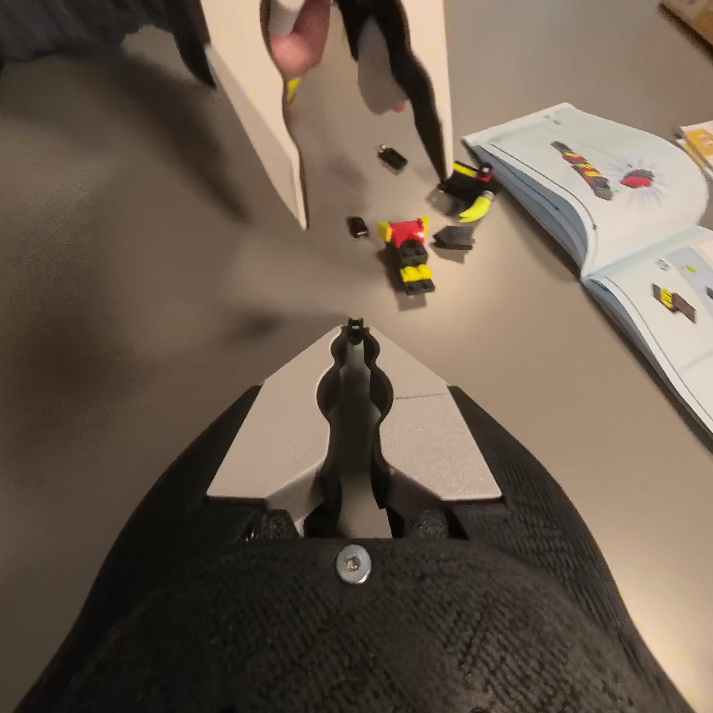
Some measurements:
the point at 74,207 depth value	0.179 m
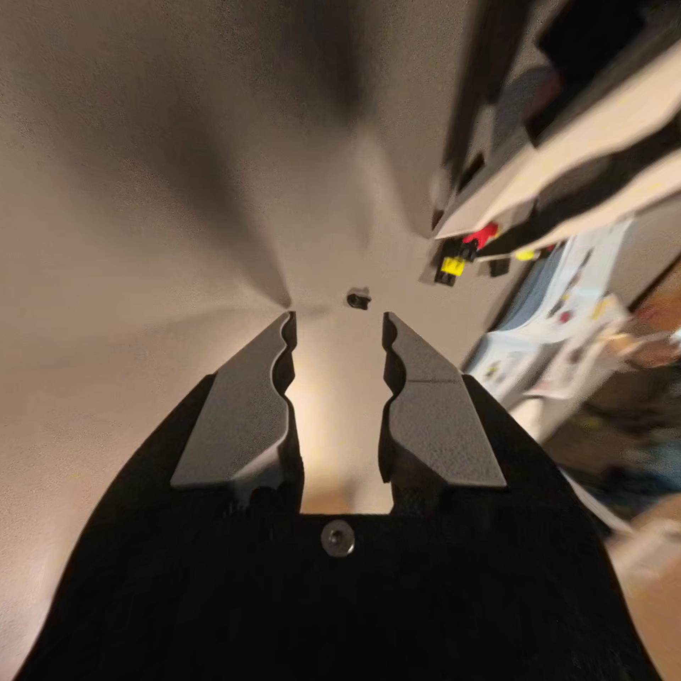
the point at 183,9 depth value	0.085 m
